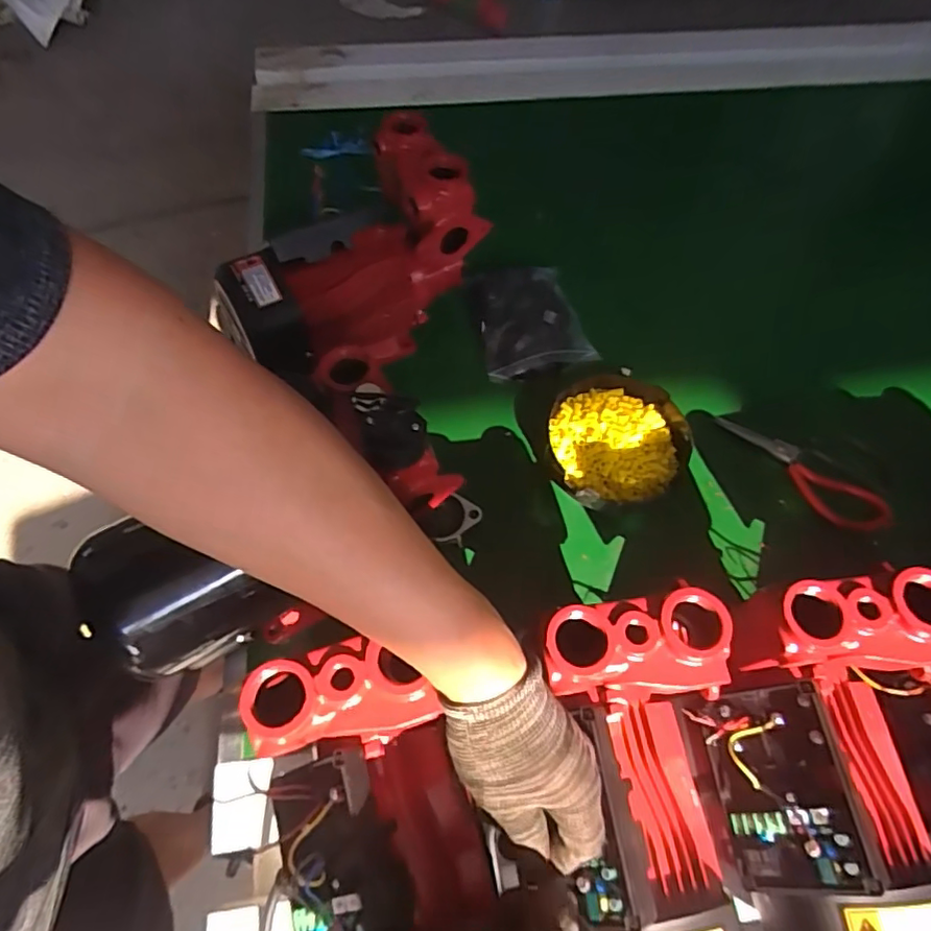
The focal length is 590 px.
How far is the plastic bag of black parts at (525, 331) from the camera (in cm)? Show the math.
Opposite edges: (513, 266), (543, 372)
Physical size ≈ 12.5 cm
Size in pixels = √((543 − 513)² + (372 − 266)²) = 110 px
Depth = focal length × physical size / size in pixels = 590 × 12.5 / 110 = 67.0 cm
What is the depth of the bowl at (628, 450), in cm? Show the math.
Opposite edges: (547, 441), (691, 441)
Physical size ≈ 15.1 cm
Size in pixels = 691 − 547 = 144 px
Depth = focal length × physical size / size in pixels = 590 × 15.1 / 144 = 61.9 cm
